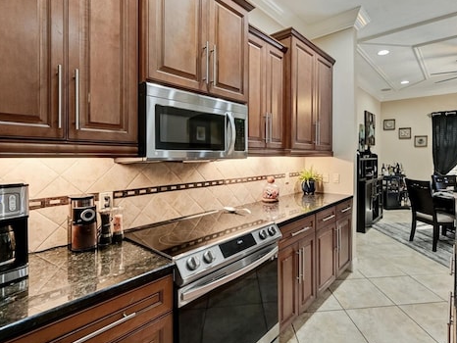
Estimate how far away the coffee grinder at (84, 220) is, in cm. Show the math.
Edges: (82, 195), (82, 252)
Real span ~ 28.3 cm
Span in the image = 252 - 195 = 57 px
Focal length ~ 260 px
Depth = focal length * real span / span in the image = 260 * 28.3 / 57 = 129.1 cm
